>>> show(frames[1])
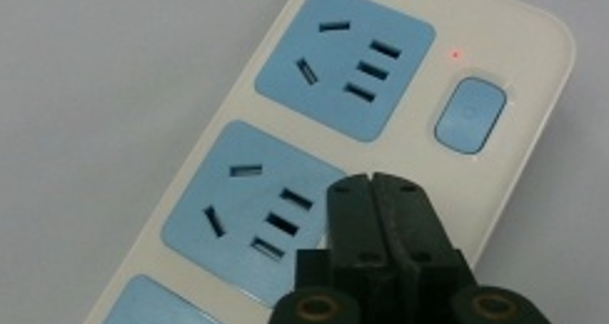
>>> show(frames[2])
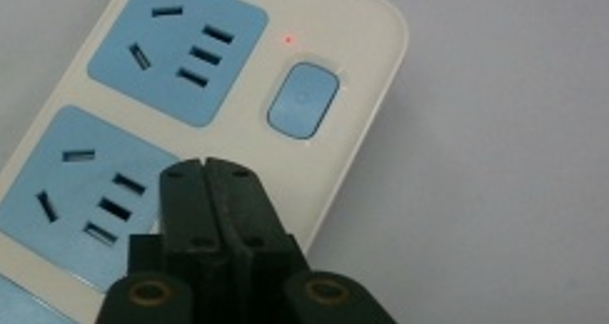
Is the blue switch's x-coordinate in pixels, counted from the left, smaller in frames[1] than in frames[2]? no
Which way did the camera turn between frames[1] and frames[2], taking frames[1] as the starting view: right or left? right
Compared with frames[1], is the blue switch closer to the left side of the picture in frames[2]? yes
